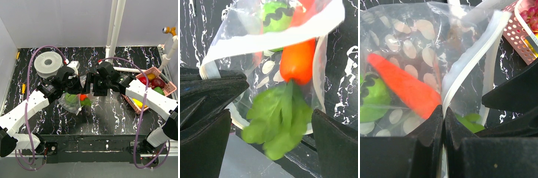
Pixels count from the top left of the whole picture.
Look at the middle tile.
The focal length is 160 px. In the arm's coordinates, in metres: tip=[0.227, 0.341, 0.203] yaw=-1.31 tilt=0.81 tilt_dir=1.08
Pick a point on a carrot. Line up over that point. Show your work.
Carrot: at (297, 59)
Spot straight below the gripper: (304, 90)
Offset right in the image ≈ -0.015 m
Offset up in the image ≈ 0.036 m
Image right, in the arm's axes = (cos(yaw), sin(yaw)) = (cos(-1.31), sin(-1.31)) = (0.258, -0.966)
Image up, in the arm's axes = (-sin(yaw), cos(yaw)) = (0.966, 0.258)
Move = offset right × image right + offset up × image up = -0.015 × (0.258, -0.966) + 0.036 × (0.966, 0.258) = (0.031, 0.024) m
Goal = tip + move = (0.227, 0.341) + (0.031, 0.024) = (0.258, 0.365) m
Length of the move = √(0.031² + 0.024²) = 0.039 m
Lined up before the move (within 0.02 m)? 0.039 ≥ 0.02, so no
